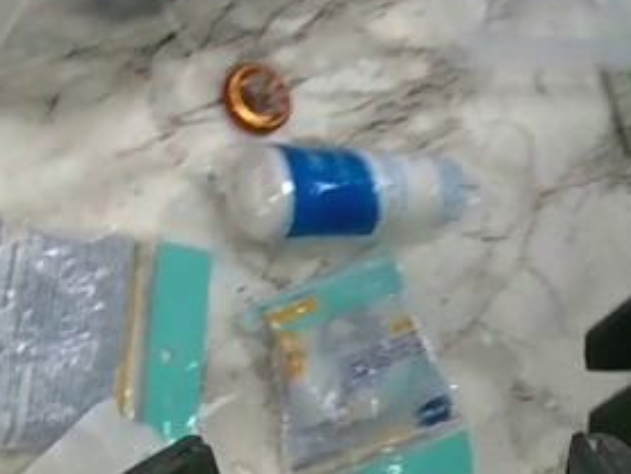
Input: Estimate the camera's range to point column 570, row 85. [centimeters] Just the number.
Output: 44.1
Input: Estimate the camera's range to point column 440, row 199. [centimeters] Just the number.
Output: 33.8
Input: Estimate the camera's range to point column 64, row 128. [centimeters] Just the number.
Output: 30.7
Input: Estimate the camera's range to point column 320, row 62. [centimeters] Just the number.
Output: 36.5
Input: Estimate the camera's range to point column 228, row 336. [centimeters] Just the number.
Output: 31.7
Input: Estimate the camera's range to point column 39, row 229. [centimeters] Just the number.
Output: 28.2
